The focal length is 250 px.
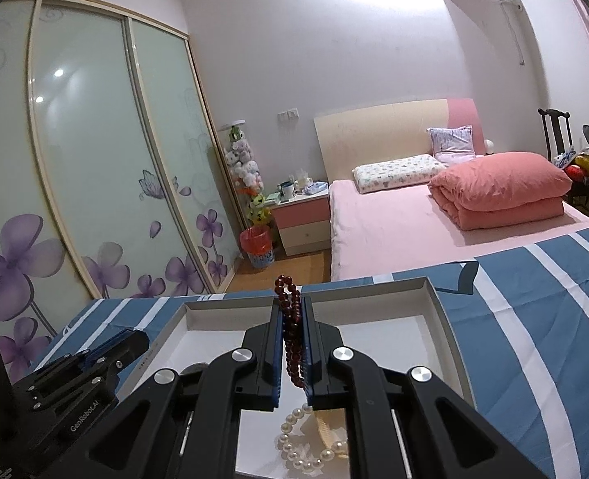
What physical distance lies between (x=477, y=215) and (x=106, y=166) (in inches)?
67.62

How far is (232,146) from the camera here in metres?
1.906

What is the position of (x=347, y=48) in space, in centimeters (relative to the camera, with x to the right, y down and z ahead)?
(43.8, -156.7, 160.2)

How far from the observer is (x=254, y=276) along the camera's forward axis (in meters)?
1.941

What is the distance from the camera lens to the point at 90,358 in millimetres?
121

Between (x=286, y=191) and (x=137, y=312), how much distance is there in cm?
167.2

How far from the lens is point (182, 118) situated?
5.287 feet

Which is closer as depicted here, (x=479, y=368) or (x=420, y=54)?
(x=479, y=368)

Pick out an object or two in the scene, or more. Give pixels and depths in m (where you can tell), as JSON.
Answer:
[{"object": "tray", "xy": [435, 303], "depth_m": 0.220}, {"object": "dark red bead string", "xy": [290, 337]}, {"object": "white pearl bracelet", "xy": [306, 453]}]

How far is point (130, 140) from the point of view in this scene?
1125mm

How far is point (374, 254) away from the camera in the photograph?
966mm

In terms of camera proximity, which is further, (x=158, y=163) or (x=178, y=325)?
(x=158, y=163)

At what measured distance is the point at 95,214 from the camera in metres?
0.881

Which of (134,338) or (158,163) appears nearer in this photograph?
(134,338)

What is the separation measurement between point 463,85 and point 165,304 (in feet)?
8.257

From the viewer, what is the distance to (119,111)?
1.027 metres

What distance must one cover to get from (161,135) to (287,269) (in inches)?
51.66

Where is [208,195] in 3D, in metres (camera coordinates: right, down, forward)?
(-0.669, -0.341, 1.867)
